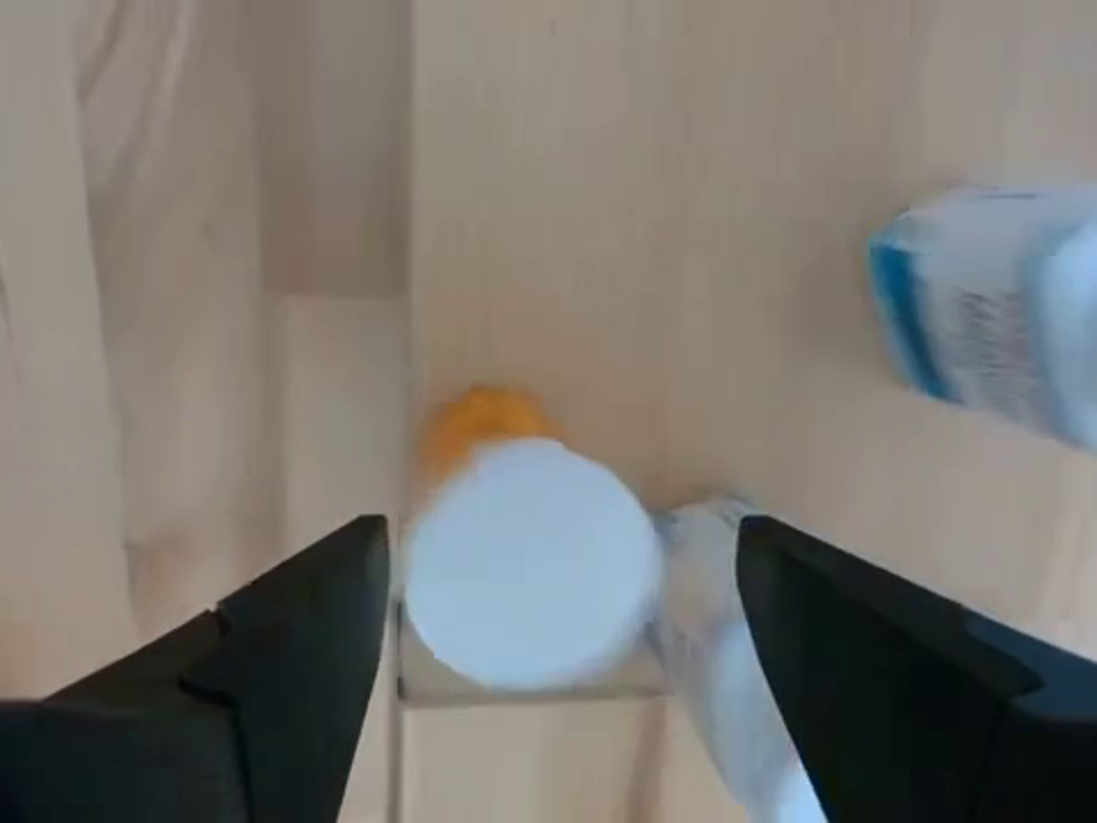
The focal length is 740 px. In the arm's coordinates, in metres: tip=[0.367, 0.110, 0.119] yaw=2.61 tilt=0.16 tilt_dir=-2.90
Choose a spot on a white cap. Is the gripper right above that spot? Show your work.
White cap: at (531, 563)
Spot straight below the gripper: (558, 506)
Gap right in the image ≈ -0.005 m
Gap up in the image ≈ -0.009 m
Image right, in the arm's axes = (cos(yaw), sin(yaw)) = (cos(2.61), sin(2.61)) = (-0.862, 0.507)
Image up, in the arm's axes = (-sin(yaw), cos(yaw)) = (-0.507, -0.862)
Move = gap right * image right + gap up * image up = -0.005 * (-0.862, 0.507) + (-0.009) * (-0.507, -0.862) = (0.009, 0.005) m
Target = tip + move = (0.367, 0.110) + (0.009, 0.005) = (0.376, 0.115) m
Length of the move = sqrt(0.009^2 + 0.005^2) = 0.010 m
Lined up (within 0.02 m)? 0.010 < 0.02, so yes
